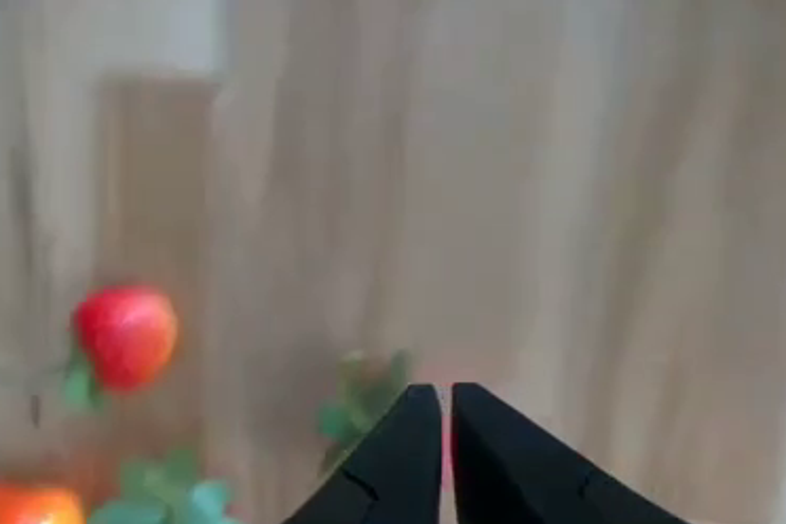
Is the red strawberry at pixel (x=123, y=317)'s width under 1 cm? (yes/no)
No

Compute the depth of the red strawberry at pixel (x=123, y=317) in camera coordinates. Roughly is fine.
18 cm

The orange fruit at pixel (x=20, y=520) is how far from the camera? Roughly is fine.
18 cm

